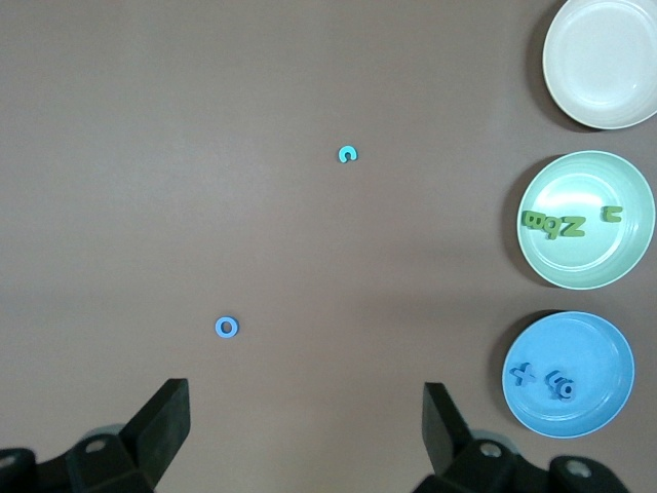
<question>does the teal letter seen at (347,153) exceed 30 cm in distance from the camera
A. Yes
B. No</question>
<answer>A</answer>
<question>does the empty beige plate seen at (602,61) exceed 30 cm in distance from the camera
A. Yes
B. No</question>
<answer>A</answer>
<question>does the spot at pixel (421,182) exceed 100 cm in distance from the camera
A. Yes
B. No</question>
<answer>B</answer>
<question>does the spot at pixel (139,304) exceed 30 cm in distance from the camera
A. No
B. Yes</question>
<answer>B</answer>
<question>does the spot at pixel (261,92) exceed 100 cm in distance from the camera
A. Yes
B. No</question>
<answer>B</answer>
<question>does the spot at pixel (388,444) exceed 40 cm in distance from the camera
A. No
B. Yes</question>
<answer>B</answer>
